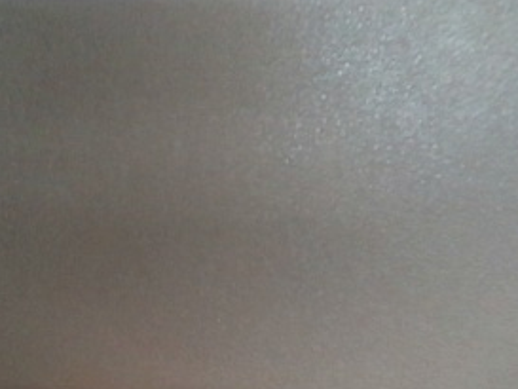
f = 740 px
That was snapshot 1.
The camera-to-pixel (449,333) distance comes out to 161 mm.
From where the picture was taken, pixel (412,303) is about 159 mm away.
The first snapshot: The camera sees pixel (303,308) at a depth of 157 mm.
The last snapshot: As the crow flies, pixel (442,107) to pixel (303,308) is 50 mm.
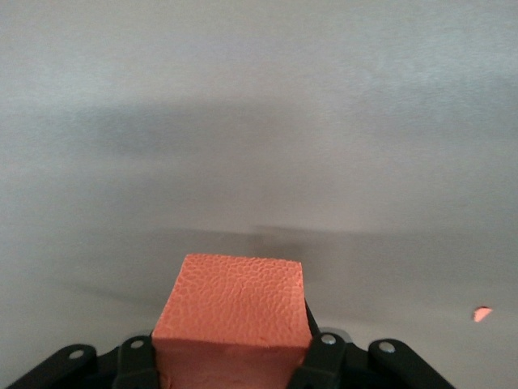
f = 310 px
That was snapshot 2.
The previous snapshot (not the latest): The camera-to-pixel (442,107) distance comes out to 153 mm.
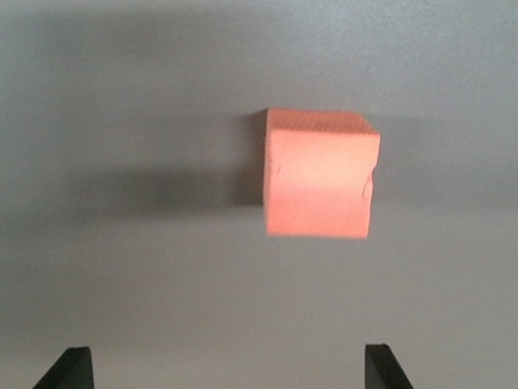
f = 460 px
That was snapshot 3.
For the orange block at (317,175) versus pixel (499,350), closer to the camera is the orange block at (317,175).
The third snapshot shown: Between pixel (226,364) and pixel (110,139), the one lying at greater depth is pixel (226,364).
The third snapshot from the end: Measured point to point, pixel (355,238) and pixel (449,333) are 30 mm apart.
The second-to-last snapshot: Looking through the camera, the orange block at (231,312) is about 127 mm away.
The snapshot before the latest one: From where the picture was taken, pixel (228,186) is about 201 mm away.
